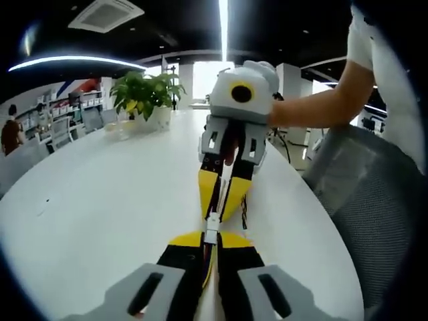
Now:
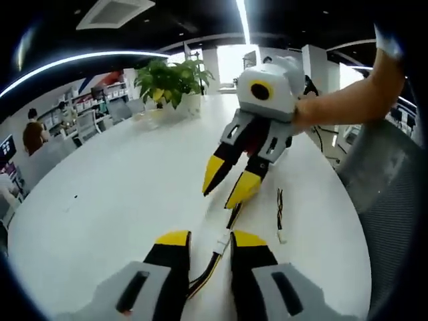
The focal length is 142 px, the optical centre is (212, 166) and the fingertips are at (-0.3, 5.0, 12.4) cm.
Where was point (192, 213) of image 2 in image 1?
[170, 222]
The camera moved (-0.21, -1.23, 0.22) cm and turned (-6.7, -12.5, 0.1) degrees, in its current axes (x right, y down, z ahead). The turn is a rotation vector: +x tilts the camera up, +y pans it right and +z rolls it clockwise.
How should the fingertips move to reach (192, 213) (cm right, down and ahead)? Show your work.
In image 1: (170, 222)
Lens distortion: too large to triangulate
Estimated depth: about 19.3 cm
Right of the camera: about -2.8 cm
Down from the camera: about 6.7 cm
Offset = (right, down, depth) - fingertips = (-2.8, 6.7, 19.3) - (-0.3, 5.0, 12.4) = (-2.5, 1.7, 6.9) cm
Would closing now pinch that exact spot? no
